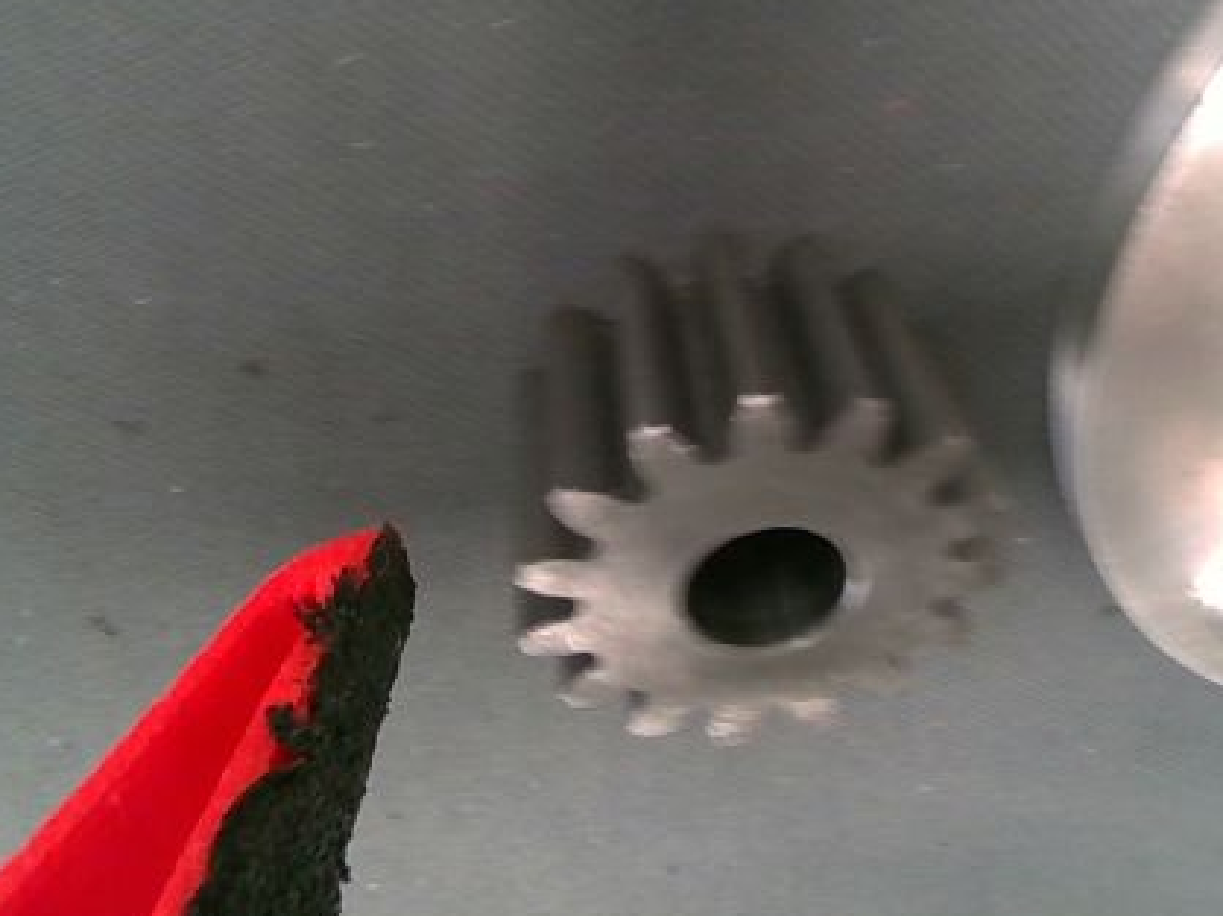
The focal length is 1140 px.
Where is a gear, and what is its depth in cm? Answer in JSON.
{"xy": [776, 510], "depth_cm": 9.1}
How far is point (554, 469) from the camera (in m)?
0.090
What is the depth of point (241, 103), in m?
0.091
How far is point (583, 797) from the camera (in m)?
0.151
